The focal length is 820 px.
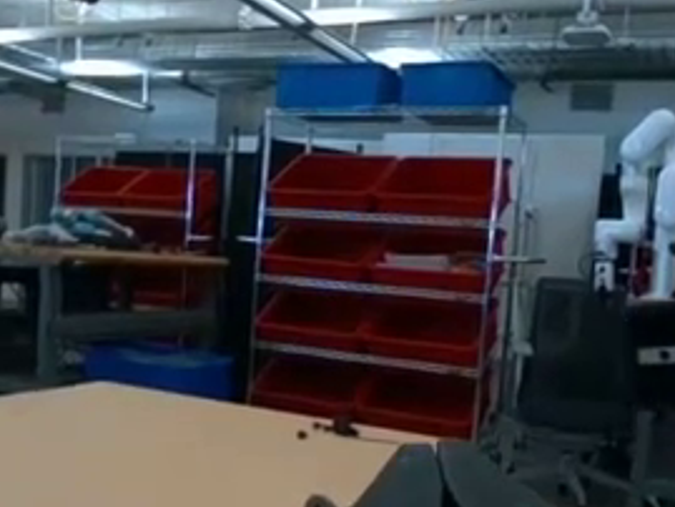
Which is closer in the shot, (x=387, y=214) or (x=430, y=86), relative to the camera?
(x=430, y=86)

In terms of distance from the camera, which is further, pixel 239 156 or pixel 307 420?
pixel 239 156

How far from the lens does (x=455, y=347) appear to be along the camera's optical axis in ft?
10.864

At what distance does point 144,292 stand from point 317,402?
1118 millimetres

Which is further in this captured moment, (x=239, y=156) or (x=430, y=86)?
(x=239, y=156)

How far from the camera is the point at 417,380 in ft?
11.291

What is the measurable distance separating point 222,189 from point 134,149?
2.774 ft

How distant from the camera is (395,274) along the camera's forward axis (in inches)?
134.43

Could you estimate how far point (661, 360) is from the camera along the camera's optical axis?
0.465m

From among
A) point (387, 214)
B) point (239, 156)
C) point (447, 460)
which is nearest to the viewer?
point (447, 460)

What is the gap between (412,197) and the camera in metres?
3.413

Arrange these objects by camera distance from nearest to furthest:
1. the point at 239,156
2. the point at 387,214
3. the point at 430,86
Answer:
the point at 430,86
the point at 387,214
the point at 239,156

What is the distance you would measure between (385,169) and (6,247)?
158.0cm

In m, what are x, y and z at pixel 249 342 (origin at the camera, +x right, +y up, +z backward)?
(-0.404, -0.418, -3.775)

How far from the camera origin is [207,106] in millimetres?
5031

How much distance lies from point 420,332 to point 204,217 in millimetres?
1559

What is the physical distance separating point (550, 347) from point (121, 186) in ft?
8.567

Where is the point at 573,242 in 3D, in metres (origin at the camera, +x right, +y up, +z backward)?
(1.043, 0.046, -3.582)

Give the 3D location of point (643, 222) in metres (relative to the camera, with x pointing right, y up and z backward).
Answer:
(1.018, 0.102, -2.690)

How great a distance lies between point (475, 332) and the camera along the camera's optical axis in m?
3.371

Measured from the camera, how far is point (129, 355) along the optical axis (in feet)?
11.078

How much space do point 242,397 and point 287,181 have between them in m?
1.001

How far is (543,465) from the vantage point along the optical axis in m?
3.604
